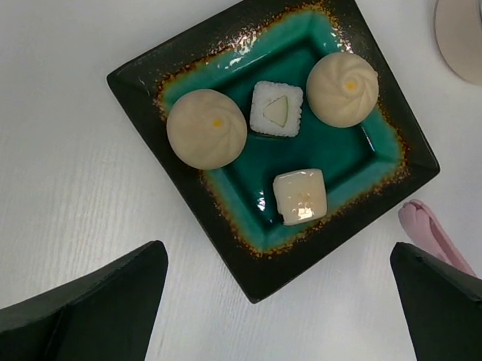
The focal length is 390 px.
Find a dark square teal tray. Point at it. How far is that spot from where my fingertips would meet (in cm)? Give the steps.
Where the fingertips would meet: at (281, 253), depth ≈ 14.9 cm
Dark square teal tray: at (270, 38), depth ≈ 31.3 cm
Ahead = object depth - fingertip depth = 31.3 - 14.9 = 16.4 cm
Right of the fingertips ≈ -1.1 cm
Down from the fingertips ≈ -15.1 cm
Straight-line distance = √(ahead² + right² + down²) = √(16.4² + (-1.1)² + (-15.1)²) = 22.3 cm
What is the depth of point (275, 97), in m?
0.297
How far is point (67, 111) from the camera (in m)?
0.288
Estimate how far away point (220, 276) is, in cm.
32.9
